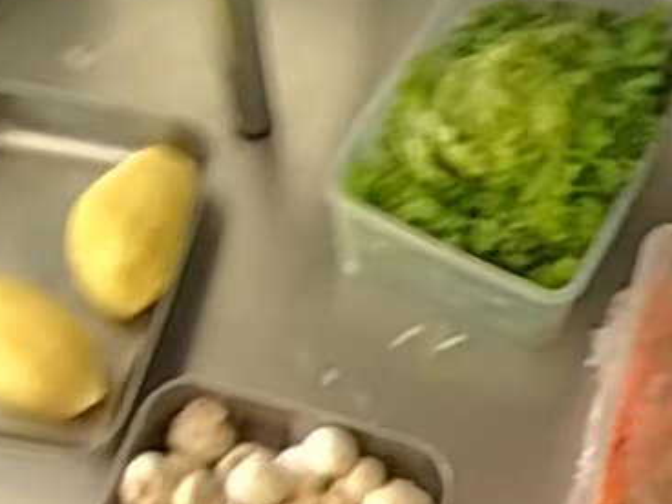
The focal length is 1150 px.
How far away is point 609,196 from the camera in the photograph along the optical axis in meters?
0.74

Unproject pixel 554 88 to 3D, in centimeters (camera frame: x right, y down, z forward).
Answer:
(14.7, -11.0, 77.2)

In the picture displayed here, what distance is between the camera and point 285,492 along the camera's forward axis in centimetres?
68.1

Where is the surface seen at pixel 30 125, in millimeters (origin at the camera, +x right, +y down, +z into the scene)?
(-230, -95, 890)

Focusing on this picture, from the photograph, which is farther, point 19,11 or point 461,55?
point 19,11

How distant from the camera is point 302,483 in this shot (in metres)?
0.69

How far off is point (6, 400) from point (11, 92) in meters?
0.24

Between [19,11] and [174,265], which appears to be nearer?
[174,265]

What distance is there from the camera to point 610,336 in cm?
69.0

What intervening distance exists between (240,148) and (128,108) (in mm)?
133

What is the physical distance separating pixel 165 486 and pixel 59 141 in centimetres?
33.9

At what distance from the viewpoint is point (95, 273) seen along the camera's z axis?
2.524 feet

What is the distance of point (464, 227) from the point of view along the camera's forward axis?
0.75 meters

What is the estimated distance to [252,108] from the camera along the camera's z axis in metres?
0.85

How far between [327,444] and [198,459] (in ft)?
0.27

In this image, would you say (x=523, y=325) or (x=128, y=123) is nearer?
(x=523, y=325)

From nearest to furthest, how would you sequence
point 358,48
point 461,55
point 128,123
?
1. point 461,55
2. point 128,123
3. point 358,48

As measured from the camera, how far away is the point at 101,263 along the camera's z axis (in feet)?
2.52

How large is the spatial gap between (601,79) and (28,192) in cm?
44.0

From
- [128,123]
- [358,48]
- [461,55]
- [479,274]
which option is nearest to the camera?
[479,274]

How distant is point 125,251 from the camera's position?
774 mm

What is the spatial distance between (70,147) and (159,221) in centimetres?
17.8

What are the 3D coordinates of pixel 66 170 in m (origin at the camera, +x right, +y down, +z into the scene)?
(-0.213, -0.064, 0.931)
